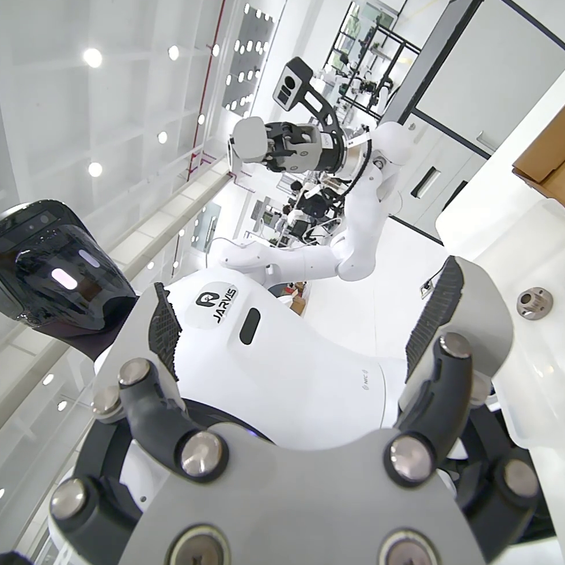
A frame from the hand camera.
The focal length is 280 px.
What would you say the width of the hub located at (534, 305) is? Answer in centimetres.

Maybe 5.5 centimetres.

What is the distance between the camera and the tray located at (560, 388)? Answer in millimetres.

350 millimetres.

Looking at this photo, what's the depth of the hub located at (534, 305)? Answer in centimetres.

I'd say 42.1 centimetres.

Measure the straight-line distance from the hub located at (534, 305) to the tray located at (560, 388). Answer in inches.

~5.0 inches

